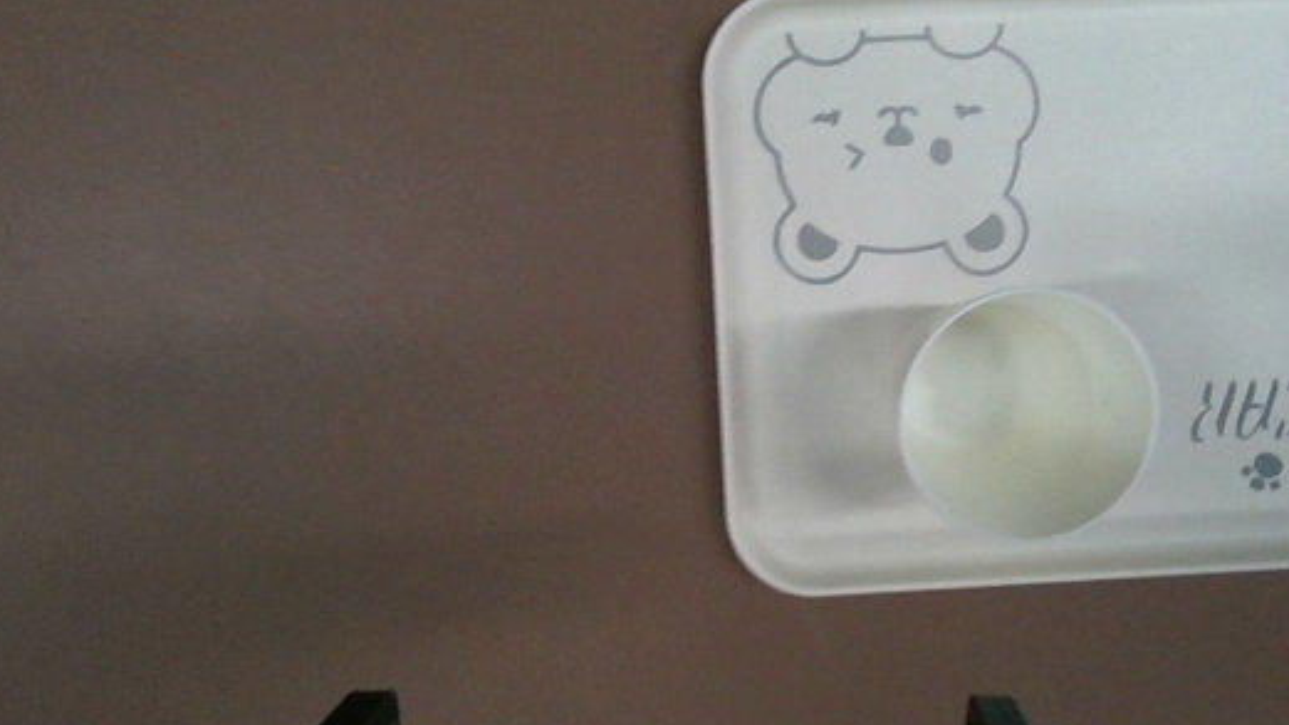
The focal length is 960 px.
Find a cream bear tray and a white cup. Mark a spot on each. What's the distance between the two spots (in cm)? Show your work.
Cream bear tray: pixel (1117, 273), depth ~ 35.7 cm
White cup: pixel (1027, 404), depth ~ 36.3 cm
Offset in the image plane ~ 5.8 cm
Depth offset = 36.3 - 35.7 = 0.6 cm
Straight-line distance = sqrt(offset in the image plane**2 + depth offset**2) = sqrt(5.8**2 + 0.6**2) = 5.8 cm
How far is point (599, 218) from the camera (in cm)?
35.5
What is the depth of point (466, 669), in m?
0.379
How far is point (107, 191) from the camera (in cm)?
35.2
